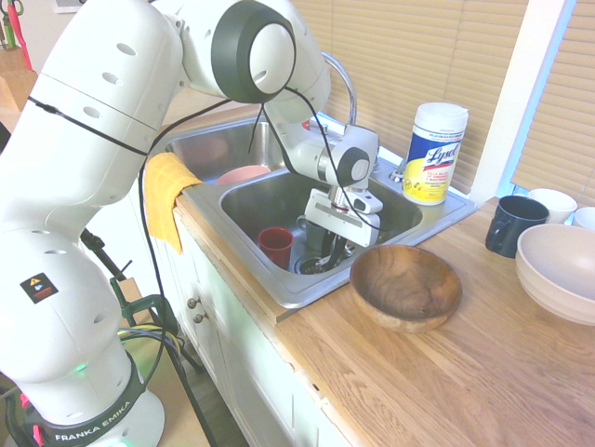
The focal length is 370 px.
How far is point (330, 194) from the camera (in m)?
0.85
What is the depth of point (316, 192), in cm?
91.3
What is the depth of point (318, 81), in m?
0.53
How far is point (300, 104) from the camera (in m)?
0.54
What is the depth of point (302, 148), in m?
0.76
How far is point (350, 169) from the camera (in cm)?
72.5
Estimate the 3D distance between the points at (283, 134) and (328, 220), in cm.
26.5
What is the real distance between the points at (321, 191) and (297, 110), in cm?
37.9
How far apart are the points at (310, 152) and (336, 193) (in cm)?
12.9
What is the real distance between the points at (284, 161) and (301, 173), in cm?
4.4
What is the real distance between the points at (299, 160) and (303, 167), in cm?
1.6
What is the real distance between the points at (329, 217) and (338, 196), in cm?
7.6
